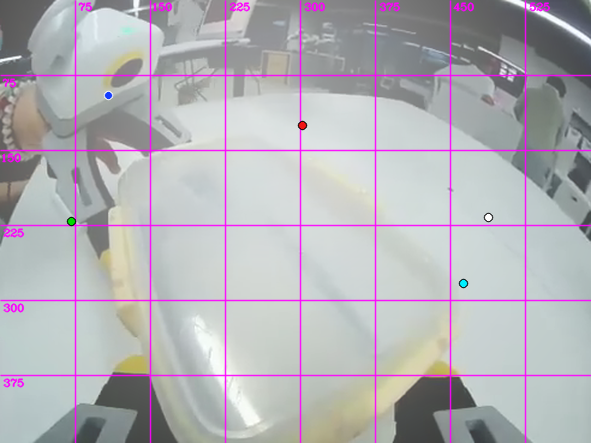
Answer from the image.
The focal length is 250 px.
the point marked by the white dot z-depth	293 mm
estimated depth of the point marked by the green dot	191 mm
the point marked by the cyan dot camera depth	192 mm
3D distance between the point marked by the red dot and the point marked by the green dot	382 mm
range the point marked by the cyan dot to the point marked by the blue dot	311 mm
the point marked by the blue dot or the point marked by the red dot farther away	The point marked by the red dot
